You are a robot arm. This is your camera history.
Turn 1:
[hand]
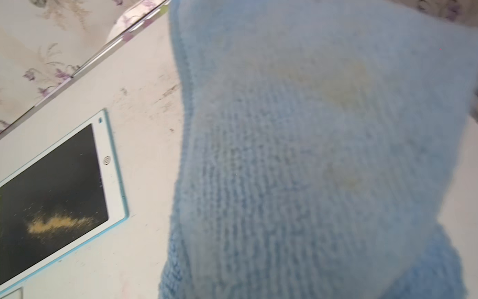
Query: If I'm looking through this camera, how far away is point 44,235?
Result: about 34.9 centimetres
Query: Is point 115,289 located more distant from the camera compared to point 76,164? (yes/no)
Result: no
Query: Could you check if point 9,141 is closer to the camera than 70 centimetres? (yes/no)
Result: yes
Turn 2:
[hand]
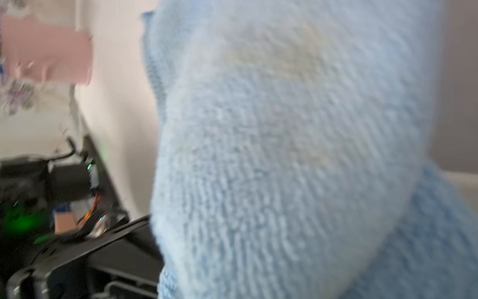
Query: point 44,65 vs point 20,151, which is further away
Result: point 20,151
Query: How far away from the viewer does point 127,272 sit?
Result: about 11.6 centimetres
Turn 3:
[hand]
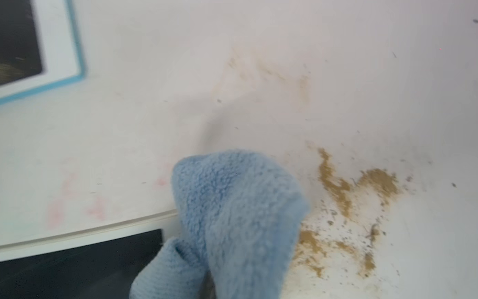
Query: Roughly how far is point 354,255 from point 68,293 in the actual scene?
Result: about 21.8 centimetres
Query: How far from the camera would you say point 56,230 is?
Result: about 16.9 centimetres
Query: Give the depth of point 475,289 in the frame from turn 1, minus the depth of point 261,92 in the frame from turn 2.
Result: 15.4 centimetres
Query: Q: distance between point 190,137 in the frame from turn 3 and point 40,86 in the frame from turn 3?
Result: about 13.5 centimetres
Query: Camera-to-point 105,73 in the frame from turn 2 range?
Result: about 33.2 centimetres
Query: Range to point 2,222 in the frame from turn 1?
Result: about 38.2 centimetres
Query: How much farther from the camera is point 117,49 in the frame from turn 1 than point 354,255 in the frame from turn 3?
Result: 24.7 centimetres
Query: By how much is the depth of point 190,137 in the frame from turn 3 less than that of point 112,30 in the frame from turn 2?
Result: 10.5 centimetres
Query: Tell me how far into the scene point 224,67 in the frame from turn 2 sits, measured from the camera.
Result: about 6.1 centimetres
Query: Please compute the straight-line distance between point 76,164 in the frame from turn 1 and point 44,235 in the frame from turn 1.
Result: about 11.5 centimetres
